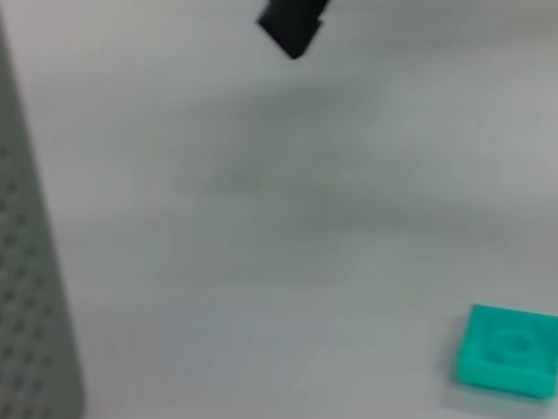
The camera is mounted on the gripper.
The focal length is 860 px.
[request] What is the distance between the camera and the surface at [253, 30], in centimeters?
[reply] 61.6 centimeters.
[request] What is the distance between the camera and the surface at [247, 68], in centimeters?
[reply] 55.5 centimeters.
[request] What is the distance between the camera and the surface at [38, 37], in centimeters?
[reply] 64.5 centimeters.
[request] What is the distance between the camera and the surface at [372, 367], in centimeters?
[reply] 30.1 centimeters.
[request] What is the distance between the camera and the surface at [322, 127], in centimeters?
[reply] 46.8 centimeters.
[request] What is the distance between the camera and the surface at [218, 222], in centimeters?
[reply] 39.3 centimeters.
